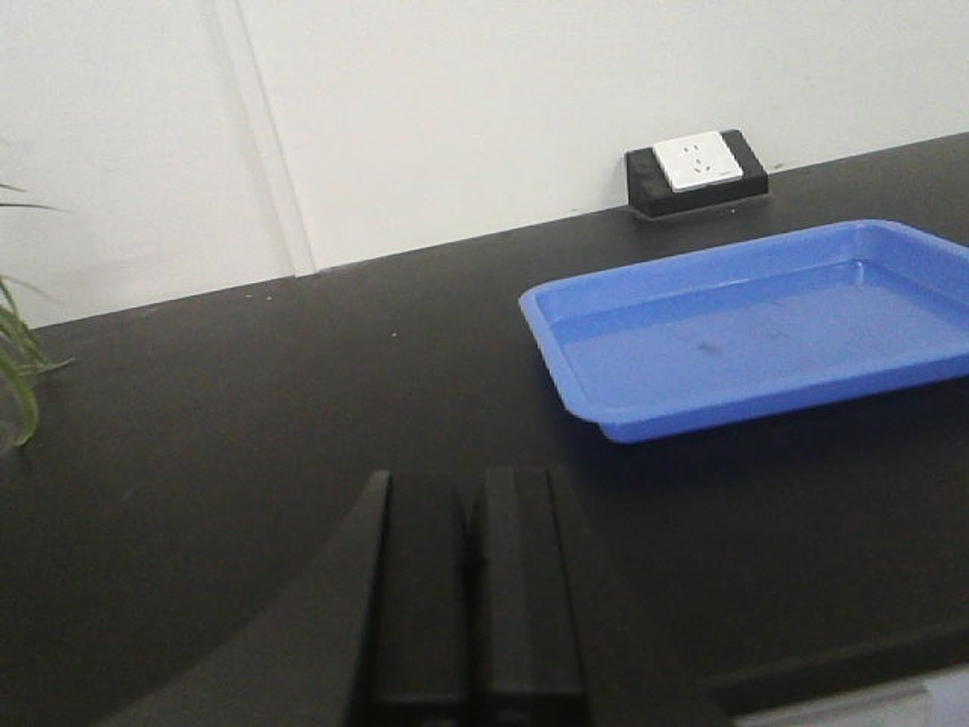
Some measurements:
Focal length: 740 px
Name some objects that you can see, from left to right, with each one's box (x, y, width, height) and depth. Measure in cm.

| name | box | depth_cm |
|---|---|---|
| blue plastic tray | [519, 221, 450, 221] | 56.3 |
| black power outlet box | [625, 130, 144, 88] | 89.2 |

